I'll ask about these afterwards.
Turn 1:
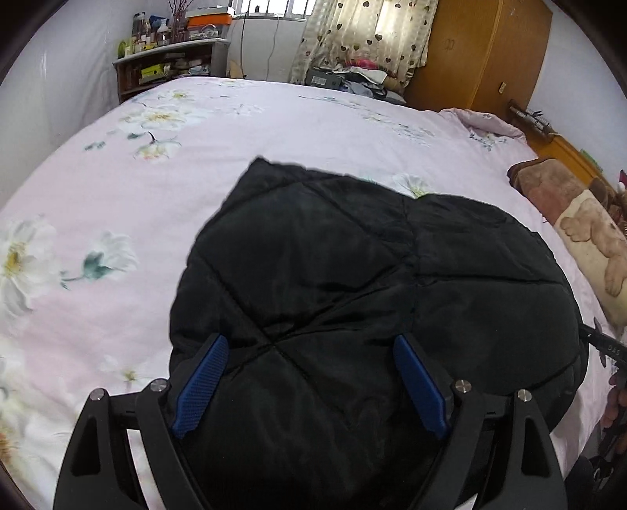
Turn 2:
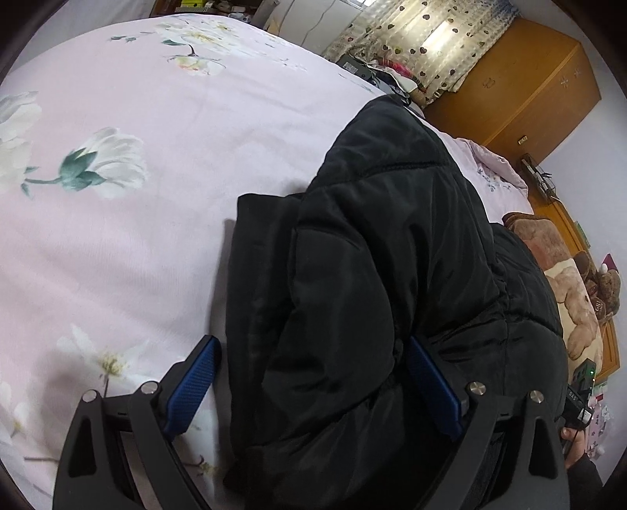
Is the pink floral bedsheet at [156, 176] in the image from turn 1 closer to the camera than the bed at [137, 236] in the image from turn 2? no
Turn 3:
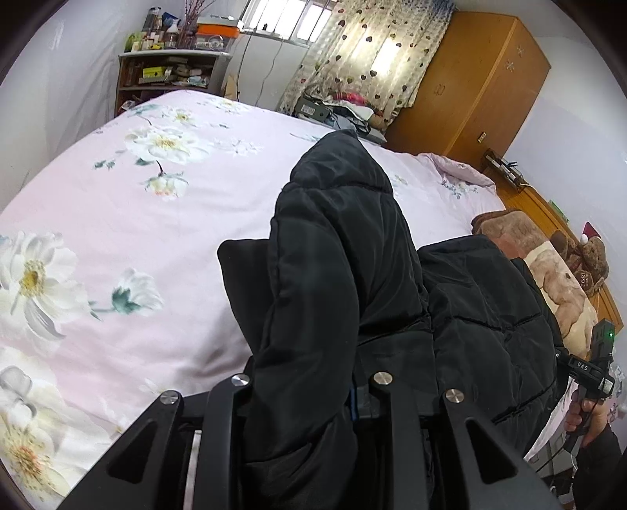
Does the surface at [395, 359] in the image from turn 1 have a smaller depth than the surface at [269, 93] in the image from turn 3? yes
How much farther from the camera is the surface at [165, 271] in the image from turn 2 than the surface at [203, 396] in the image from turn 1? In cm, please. 2.0 centimetres
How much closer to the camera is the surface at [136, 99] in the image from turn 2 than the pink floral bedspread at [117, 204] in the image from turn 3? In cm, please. 13.9 centimetres
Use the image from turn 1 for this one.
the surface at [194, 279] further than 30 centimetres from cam no
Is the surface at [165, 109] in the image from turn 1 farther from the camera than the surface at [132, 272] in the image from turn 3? yes
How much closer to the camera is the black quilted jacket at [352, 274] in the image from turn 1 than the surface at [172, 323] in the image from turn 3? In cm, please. 9.9 centimetres
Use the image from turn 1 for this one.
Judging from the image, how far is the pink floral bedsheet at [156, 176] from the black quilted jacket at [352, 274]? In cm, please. around 27.9 centimetres
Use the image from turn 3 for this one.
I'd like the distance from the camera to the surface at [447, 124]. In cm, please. around 119.0 centimetres
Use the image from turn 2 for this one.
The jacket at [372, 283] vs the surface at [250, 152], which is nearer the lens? the jacket at [372, 283]
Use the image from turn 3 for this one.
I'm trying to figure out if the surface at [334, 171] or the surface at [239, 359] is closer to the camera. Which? the surface at [334, 171]
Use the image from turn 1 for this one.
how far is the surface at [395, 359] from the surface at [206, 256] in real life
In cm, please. around 10.9 centimetres
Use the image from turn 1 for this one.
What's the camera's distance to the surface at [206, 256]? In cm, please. around 12.2 centimetres
